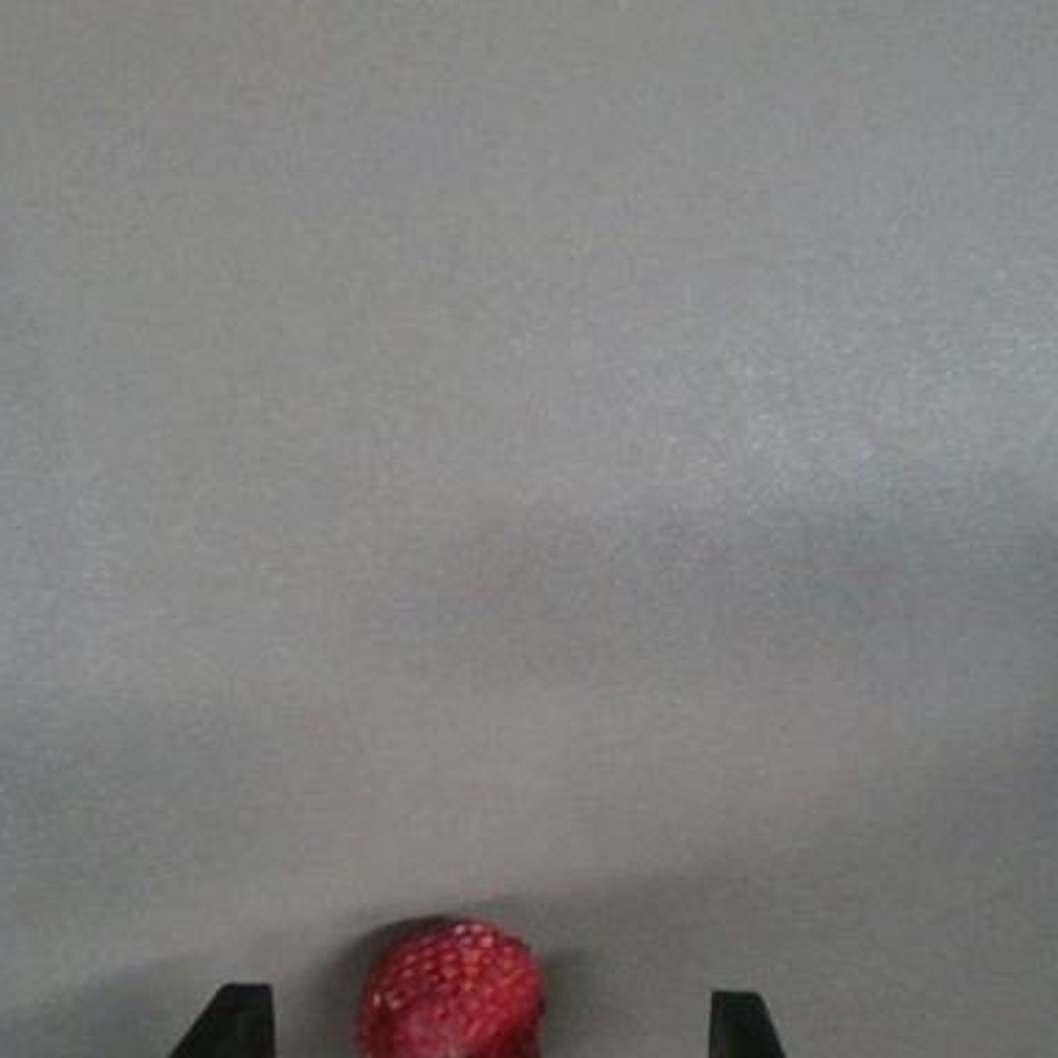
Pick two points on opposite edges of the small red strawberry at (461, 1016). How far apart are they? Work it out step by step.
Real size ≈ 2.8 cm
Edge pixels: (358, 1016), (538, 1016)
Size in pixels = 538 - 358 = 180 px
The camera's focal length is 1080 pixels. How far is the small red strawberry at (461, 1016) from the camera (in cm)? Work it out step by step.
Distance = focal length · real size / size in pixels = 1080 · 2.8 / 180 = 16.8 cm
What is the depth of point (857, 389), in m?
0.20
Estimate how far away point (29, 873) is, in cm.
17.6
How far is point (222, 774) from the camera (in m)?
0.18
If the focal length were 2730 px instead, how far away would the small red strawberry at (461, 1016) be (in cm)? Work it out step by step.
Distance = focal length · real size / size in pixels = 2730 · 2.8 / 180 = 42.5 cm
